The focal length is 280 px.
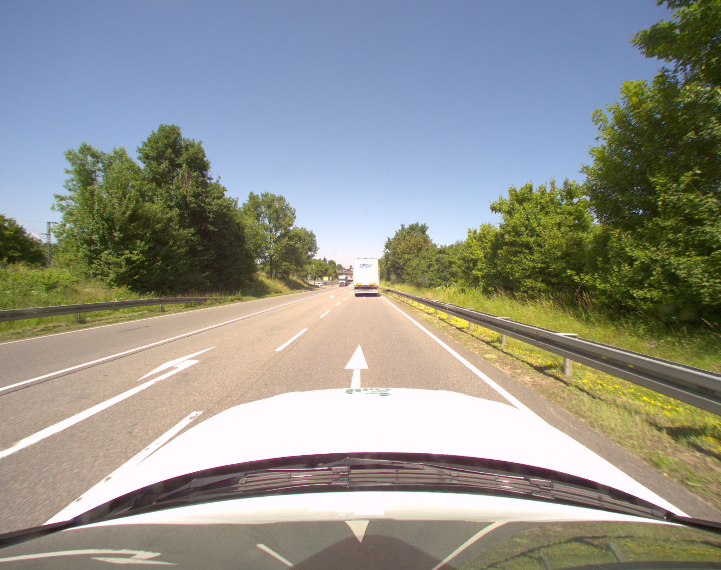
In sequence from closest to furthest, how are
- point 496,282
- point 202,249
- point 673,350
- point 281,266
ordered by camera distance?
point 673,350, point 496,282, point 202,249, point 281,266

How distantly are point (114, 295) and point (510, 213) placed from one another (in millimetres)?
20078

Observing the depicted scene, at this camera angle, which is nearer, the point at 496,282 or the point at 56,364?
the point at 56,364

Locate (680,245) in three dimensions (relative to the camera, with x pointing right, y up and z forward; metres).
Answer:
(6.48, 0.78, 5.57)

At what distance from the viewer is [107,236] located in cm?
1619

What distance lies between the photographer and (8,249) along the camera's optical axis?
43587mm

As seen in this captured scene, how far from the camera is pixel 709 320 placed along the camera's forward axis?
208 inches

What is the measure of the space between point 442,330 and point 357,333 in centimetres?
257

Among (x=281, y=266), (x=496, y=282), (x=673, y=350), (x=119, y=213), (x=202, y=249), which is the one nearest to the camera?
(x=673, y=350)

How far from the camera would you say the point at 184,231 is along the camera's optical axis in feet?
70.2

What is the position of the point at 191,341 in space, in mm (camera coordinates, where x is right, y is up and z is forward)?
(-4479, -1480, 7510)

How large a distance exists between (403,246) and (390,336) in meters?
39.4

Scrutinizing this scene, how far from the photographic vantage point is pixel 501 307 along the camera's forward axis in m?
11.7

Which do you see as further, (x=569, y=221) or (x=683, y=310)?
(x=569, y=221)

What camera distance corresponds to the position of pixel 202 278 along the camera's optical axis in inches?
922

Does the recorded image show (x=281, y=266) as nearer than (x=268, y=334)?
No

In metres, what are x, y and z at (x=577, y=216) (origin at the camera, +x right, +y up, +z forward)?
(8.38, 2.59, 10.66)

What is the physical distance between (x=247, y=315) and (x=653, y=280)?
13.7m

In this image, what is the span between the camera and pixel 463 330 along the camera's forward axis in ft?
27.3

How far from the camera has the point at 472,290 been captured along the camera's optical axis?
58.5 ft

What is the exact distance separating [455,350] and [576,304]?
6.09 metres

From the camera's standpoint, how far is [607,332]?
647 centimetres

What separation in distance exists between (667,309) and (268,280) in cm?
4546
